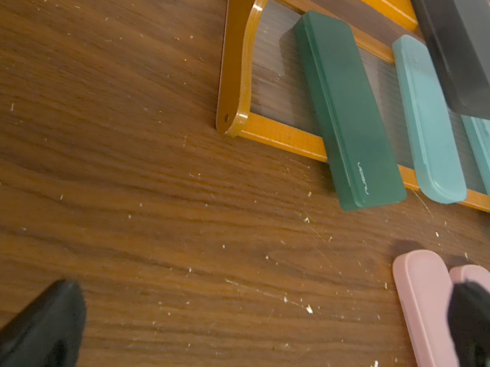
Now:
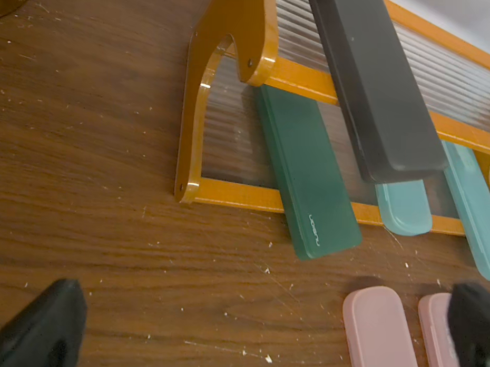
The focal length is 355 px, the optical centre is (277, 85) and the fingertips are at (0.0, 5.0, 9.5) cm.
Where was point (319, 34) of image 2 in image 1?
out of view
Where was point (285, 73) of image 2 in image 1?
out of view
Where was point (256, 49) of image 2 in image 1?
out of view
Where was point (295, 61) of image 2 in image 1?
out of view
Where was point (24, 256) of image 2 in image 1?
[59, 166]
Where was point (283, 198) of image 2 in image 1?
[327, 145]
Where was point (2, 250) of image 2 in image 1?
[36, 156]
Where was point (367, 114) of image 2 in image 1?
[459, 33]
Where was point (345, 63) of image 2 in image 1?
out of view
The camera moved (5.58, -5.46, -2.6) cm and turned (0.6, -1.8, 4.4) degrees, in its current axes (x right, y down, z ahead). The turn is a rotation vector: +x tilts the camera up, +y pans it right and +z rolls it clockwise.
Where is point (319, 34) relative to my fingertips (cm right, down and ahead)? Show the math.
Match in image 1: out of view, so can't triangulate
Estimated depth ≈ 28.9 cm
Right of the camera ≈ 3.4 cm
Down from the camera ≈ -3.9 cm
From the fingertips = (right, down, depth) − fingertips = (3.4, -3.9, 28.9) − (0.0, 5.0, 9.5) = (3.4, -8.9, 19.4) cm
Would closing now pinch that exact spot? no
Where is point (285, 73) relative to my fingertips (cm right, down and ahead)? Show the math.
Match in image 1: out of view, so can't triangulate
Estimated depth ≈ 25.0 cm
Right of the camera = (x − centre x) × depth ÷ focal length = (285 − 277) × 25.0 ÷ 355 = 0.6 cm
Down from the camera = (y − centre y) × depth ÷ focal length = (73 − 85) × 25.0 ÷ 355 = -0.8 cm
From the fingertips = (right, down, depth) − fingertips = (0.6, -0.8, 25.0) − (0.0, 5.0, 9.5) = (0.6, -5.8, 15.5) cm
Would closing now pinch that exact spot? no
